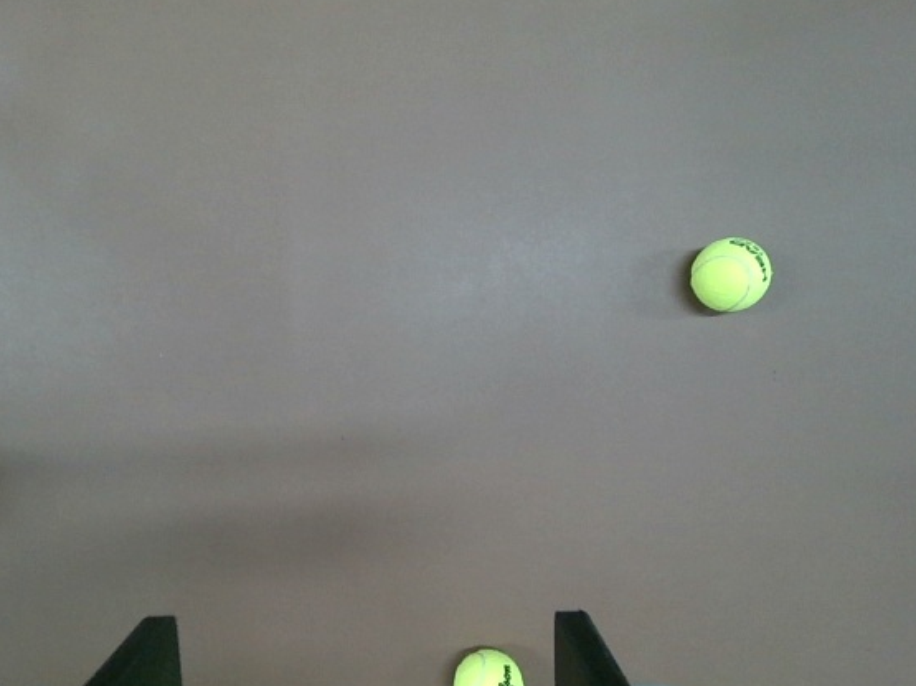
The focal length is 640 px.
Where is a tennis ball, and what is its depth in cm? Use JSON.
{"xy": [730, 267], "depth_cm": 56.2}
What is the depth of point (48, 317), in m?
0.634
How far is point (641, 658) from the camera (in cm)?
65.1
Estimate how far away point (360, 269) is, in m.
0.625
